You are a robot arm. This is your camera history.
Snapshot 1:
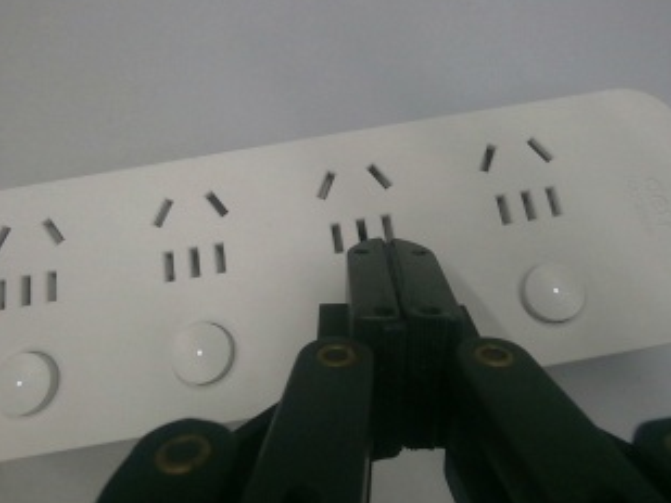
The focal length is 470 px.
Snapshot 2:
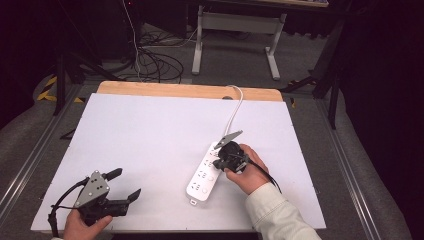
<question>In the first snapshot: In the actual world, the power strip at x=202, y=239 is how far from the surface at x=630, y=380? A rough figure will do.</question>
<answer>About 13 cm.</answer>
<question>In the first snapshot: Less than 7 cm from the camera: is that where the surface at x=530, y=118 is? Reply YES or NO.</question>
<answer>NO.</answer>
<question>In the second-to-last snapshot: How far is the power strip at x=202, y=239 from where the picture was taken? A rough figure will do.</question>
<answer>About 12 cm.</answer>
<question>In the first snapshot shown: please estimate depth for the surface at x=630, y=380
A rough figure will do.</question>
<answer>About 14 cm.</answer>
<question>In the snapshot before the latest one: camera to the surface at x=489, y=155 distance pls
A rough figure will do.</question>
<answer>About 12 cm.</answer>
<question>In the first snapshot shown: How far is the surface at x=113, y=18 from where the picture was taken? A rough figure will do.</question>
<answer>About 17 cm.</answer>
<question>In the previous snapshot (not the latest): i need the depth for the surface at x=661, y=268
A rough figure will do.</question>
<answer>About 11 cm.</answer>
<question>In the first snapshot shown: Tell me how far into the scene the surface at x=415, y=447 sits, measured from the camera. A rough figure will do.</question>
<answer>About 8 cm.</answer>
